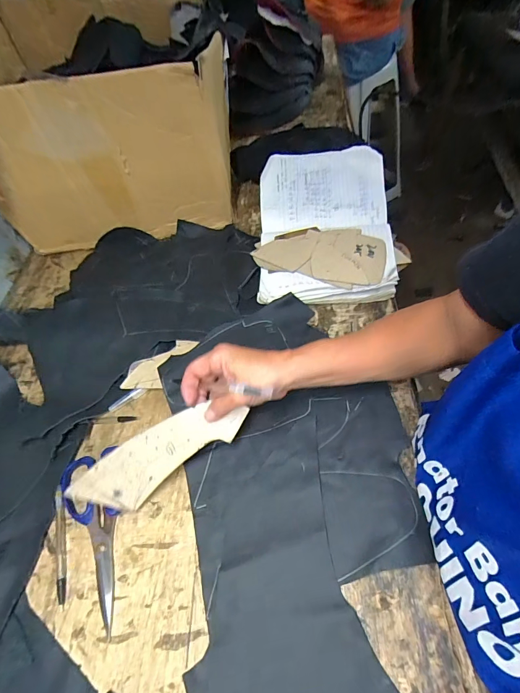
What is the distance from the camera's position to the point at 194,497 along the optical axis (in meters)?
0.397

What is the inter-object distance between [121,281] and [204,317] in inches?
6.40

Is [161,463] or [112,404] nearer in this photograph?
[161,463]

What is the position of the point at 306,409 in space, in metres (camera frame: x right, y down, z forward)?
(0.061, 0.081, 0.435)

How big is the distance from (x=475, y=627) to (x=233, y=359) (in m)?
0.308

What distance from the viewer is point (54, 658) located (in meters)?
0.336

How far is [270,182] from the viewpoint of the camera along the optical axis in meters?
0.613

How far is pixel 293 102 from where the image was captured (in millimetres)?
856

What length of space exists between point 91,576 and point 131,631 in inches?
2.79

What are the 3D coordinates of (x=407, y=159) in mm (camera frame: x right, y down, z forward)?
(693, -851, 1657)

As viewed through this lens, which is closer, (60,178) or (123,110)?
(123,110)

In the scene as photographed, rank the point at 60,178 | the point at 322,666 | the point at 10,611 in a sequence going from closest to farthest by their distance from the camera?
the point at 322,666
the point at 10,611
the point at 60,178

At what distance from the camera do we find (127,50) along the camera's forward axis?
59.4cm

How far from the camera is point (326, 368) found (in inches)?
14.52

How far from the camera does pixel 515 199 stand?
1619 mm

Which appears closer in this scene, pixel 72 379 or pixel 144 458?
pixel 144 458

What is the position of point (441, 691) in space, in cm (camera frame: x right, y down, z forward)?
(15.0, 28.6, 25.9)

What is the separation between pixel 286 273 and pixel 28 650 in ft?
1.657

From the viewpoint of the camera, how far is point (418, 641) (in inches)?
11.11

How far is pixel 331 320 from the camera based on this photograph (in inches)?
20.01

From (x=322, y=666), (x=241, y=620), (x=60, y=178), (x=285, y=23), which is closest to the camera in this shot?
(x=322, y=666)

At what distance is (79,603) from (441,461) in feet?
1.237

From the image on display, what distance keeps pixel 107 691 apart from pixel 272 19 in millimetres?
1068
